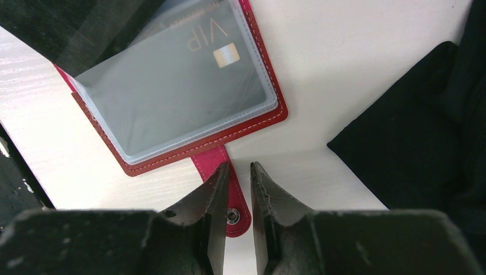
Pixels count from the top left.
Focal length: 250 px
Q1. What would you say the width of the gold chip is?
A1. 0.011 metres

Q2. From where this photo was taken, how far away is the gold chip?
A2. 0.118 metres

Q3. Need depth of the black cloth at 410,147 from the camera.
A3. 0.139 metres

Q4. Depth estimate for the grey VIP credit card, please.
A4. 0.123 metres

